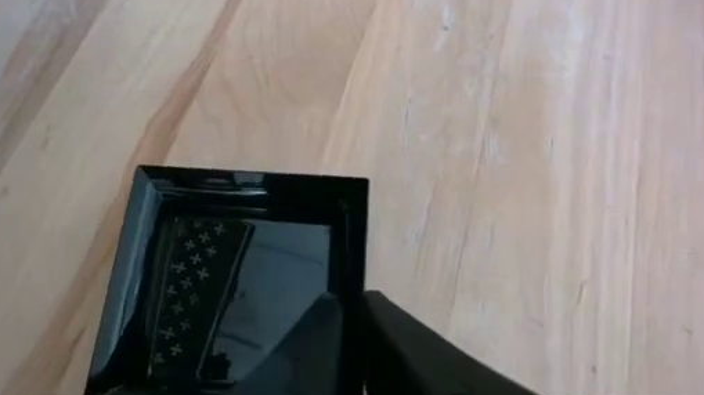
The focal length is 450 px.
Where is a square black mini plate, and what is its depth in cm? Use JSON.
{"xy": [242, 239], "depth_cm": 12.7}
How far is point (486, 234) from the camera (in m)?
0.131
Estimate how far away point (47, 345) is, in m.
0.121
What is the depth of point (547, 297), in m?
0.124
